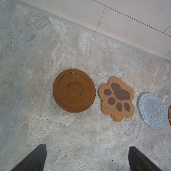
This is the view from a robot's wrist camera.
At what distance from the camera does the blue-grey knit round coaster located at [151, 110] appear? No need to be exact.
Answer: about 31 cm
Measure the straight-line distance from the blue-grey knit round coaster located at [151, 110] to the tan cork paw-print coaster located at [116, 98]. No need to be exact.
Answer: about 12 cm
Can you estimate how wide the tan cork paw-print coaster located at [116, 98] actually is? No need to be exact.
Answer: about 12 cm
